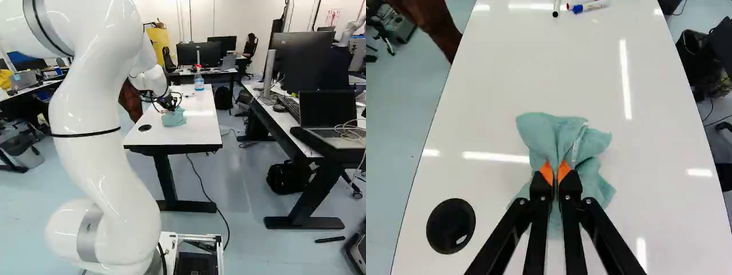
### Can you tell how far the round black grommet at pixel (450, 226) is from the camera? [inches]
9.2

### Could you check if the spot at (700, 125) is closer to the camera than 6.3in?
No.

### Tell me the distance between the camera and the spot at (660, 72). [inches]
13.3

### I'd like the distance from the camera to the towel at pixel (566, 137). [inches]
7.8

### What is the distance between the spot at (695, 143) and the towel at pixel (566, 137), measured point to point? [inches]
11.4

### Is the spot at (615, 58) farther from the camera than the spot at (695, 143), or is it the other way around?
spot at (615, 58)

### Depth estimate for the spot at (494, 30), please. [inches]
15.1

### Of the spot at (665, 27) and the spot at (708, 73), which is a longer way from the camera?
spot at (708, 73)

